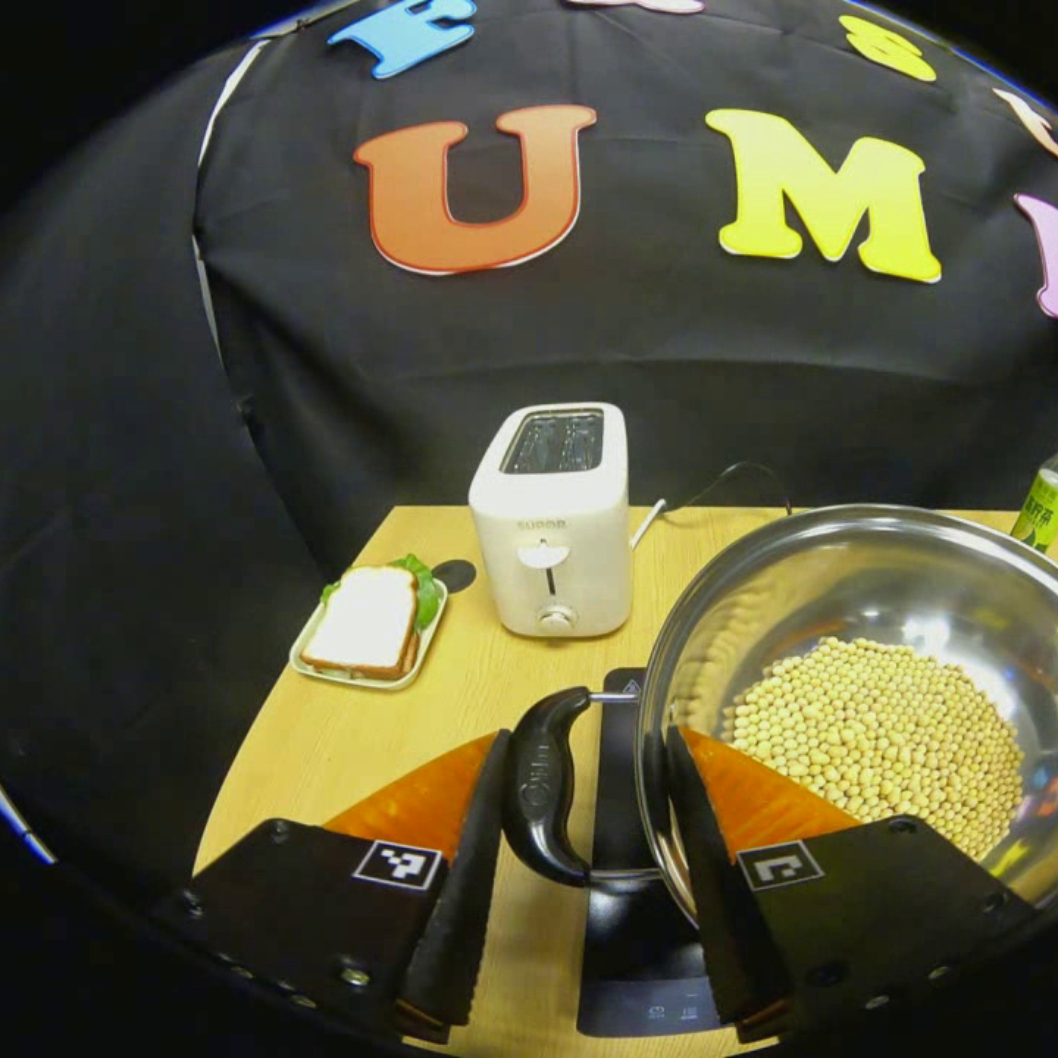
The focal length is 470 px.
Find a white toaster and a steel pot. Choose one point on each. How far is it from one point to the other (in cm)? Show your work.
White toaster: pixel (553, 522), depth ≈ 33.8 cm
Steel pot: pixel (917, 581), depth ≈ 22.6 cm
Gap across the image ≈ 22.1 cm
Depth gap = 33.8 - 22.6 = 11.2 cm
Total distance = √(gap across the image² + depth gap²) = √(22.1² + 11.2²) = 24.8 cm
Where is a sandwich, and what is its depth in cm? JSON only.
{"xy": [369, 625], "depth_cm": 39.1}
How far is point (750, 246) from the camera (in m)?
0.451
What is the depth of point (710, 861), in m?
0.072
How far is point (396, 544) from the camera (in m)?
0.584
